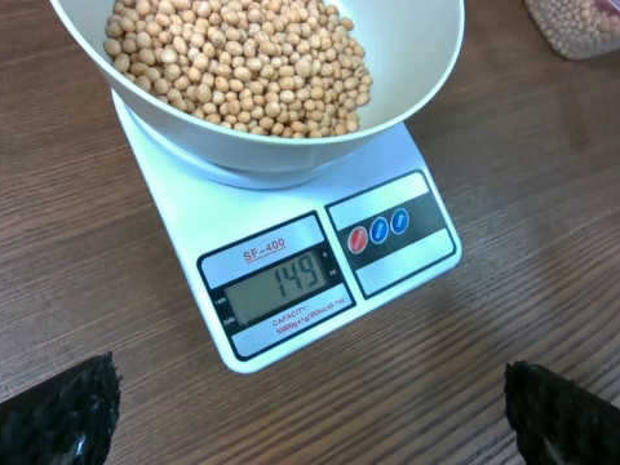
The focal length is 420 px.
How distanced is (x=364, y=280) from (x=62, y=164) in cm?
17.4

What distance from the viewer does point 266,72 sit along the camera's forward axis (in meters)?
0.197

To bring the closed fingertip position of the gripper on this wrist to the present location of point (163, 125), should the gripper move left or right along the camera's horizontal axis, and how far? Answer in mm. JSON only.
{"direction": "left", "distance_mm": 55}

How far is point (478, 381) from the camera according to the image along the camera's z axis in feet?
0.799

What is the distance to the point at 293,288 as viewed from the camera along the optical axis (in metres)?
0.219

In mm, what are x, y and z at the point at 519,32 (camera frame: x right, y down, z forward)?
(173, -165, 338)

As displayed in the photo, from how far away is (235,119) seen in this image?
194mm

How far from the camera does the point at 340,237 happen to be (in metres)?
0.229

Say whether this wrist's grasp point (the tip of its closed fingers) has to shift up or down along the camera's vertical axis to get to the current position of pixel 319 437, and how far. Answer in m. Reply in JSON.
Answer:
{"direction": "down", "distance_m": 0.072}

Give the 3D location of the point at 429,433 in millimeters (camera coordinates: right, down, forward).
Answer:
(66, 111, 229)

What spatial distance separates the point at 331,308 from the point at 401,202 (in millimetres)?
74

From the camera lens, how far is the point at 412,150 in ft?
0.828

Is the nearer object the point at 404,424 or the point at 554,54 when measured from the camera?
the point at 404,424

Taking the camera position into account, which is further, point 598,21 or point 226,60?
point 598,21

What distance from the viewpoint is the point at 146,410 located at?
0.664ft

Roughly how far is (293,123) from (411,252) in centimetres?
9.9

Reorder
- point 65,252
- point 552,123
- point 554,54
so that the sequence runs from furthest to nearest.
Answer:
point 554,54
point 552,123
point 65,252

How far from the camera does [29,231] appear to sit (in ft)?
0.701

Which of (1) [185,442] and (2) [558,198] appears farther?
(2) [558,198]

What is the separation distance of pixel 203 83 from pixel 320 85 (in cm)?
5.8

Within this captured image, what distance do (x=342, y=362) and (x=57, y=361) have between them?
141 mm

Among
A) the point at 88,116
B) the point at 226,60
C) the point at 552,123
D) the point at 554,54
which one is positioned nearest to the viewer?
the point at 226,60

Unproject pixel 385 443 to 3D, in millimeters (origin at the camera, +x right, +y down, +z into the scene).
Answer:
(41, 113, 222)

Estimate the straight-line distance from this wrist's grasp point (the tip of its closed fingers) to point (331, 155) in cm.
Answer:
10.1

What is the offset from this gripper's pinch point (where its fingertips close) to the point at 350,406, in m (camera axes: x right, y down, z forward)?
(0.020, 0.059, 0.129)

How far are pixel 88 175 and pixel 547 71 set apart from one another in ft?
1.125

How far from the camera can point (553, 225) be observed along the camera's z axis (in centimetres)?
28.9
